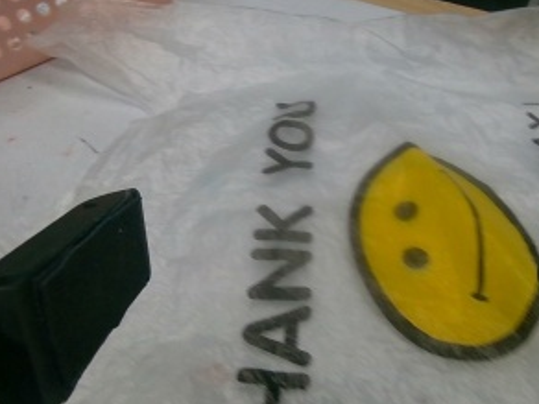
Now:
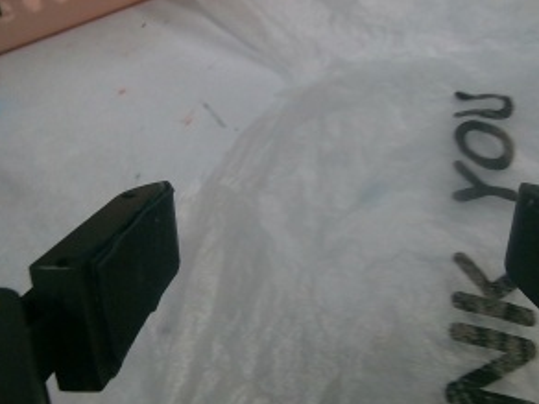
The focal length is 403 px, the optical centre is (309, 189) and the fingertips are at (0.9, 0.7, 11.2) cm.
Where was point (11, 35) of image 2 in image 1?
out of view
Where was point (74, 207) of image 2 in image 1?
out of view
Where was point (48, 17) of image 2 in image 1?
out of view
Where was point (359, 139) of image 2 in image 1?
[196, 144]
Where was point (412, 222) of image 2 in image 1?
[230, 192]
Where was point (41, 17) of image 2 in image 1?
out of view
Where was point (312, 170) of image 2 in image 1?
[159, 169]
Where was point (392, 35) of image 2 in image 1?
[231, 70]
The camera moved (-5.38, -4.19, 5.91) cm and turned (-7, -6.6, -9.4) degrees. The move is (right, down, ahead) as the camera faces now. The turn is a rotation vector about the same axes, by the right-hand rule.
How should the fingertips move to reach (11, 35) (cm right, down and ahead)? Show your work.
Same point in image 1: out of view, so can't triangulate
Depth by eye: about 22.1 cm
Right of the camera: about -16.5 cm
Down from the camera: about -8.5 cm
Offset = (right, down, depth) - fingertips = (-16.5, -8.5, 22.1) - (0.9, 0.7, 11.2) = (-17.4, -9.2, 10.9) cm
Would the fingertips close on that exact spot? no
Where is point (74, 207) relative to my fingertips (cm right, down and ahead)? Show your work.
Same point in image 1: out of view, so can't triangulate
Depth by eye: about 16.3 cm
Right of the camera = (x - centre x) * depth / focal length = (74 - 309) * 16.3 / 403 = -9.5 cm
Down from the camera = (y - centre y) * depth / focal length = (207 - 189) * 16.3 / 403 = 0.7 cm
Offset = (right, down, depth) - fingertips = (-9.5, 0.7, 16.3) - (0.9, 0.7, 11.2) = (-10.4, 0.0, 5.1) cm
Would the fingertips close on that exact spot? no
